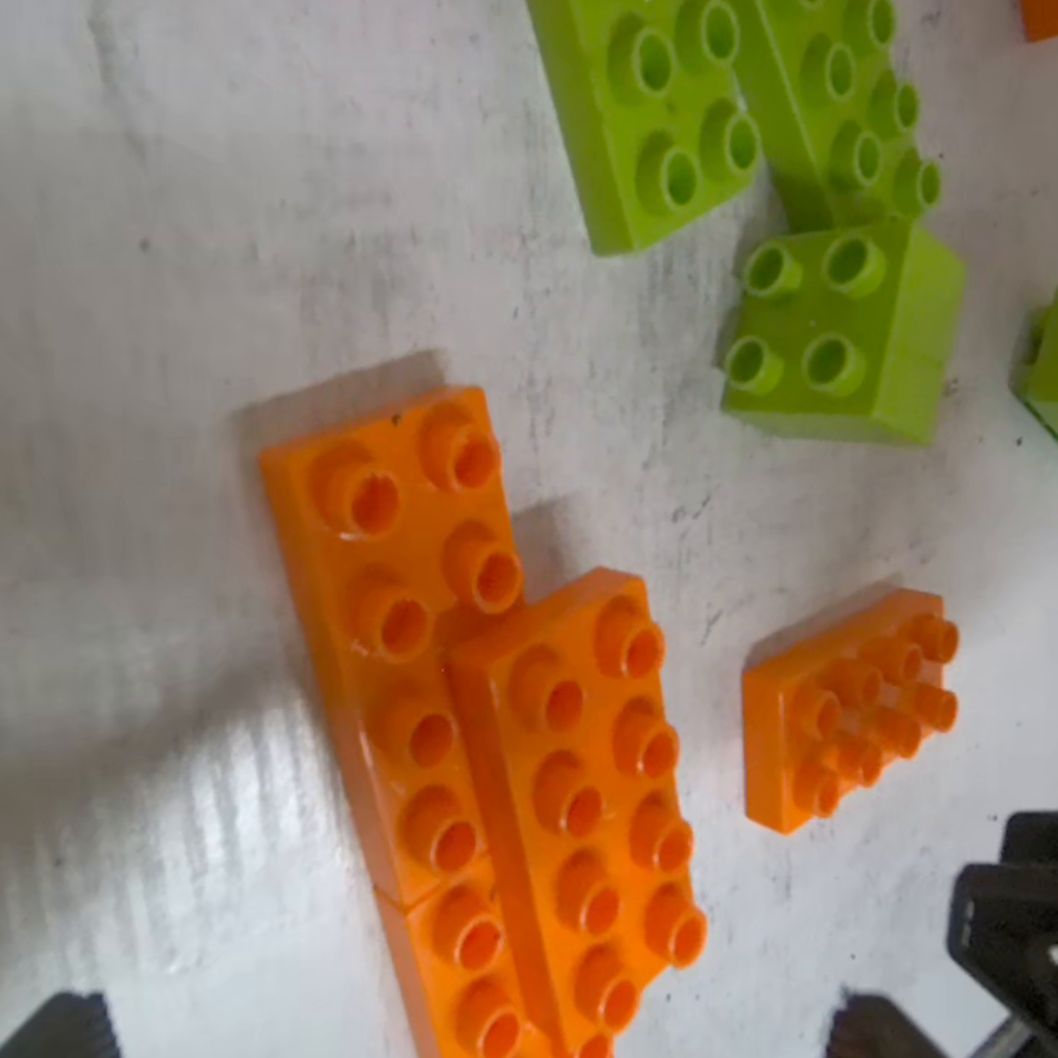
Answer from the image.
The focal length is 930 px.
Q: Which half of the photo should I crop off to remove the orange lego assembly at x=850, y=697, right or left?
A: right
Q: Sweeping sideways from the photo's centre, which direction gets you to the orange lego assembly before you hit the edge, left or right?
A: right
